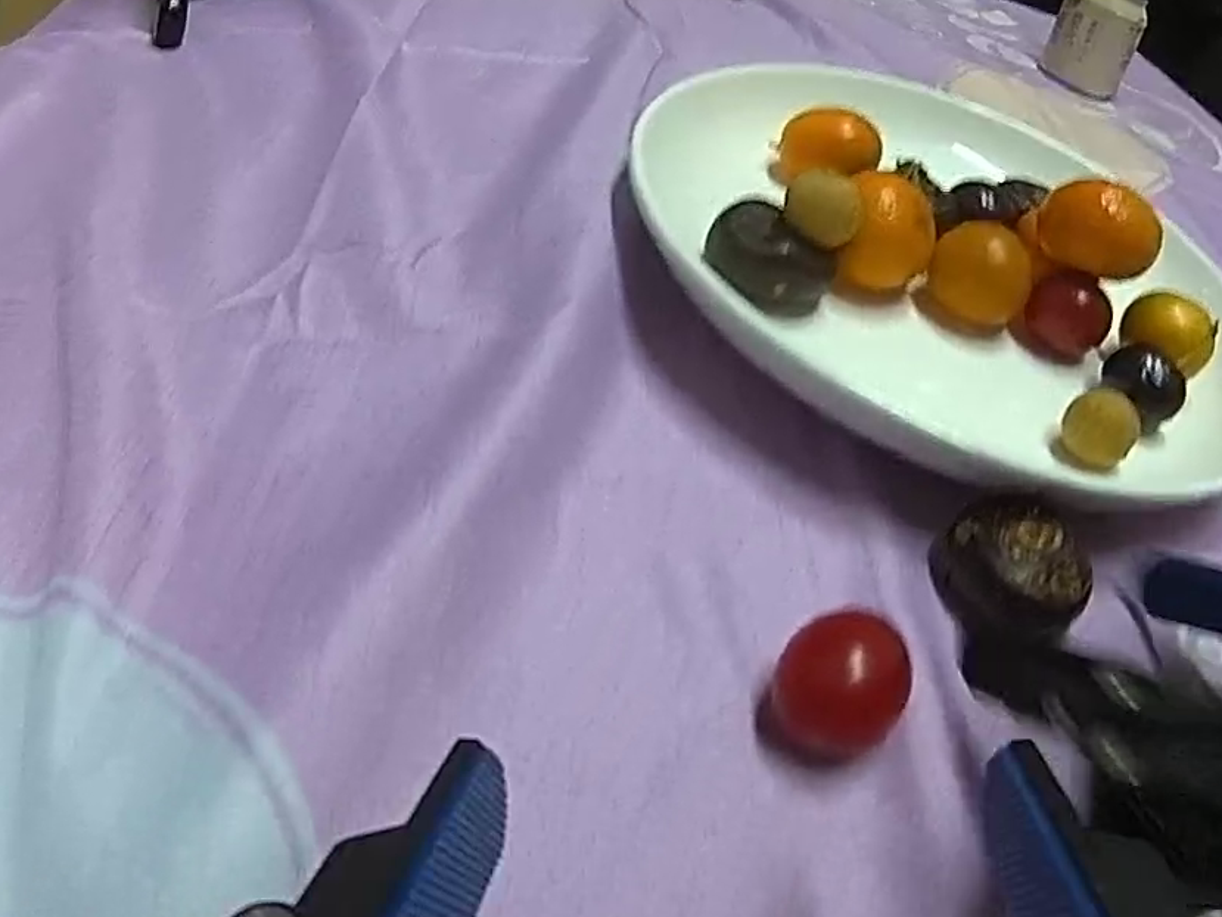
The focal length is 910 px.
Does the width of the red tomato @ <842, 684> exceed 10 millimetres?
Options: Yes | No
Yes
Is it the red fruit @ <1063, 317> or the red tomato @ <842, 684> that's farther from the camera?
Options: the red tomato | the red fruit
the red fruit
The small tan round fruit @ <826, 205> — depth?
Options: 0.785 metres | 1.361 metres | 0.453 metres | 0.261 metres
0.261 metres
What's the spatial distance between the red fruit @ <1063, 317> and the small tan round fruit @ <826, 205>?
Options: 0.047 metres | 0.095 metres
0.095 metres
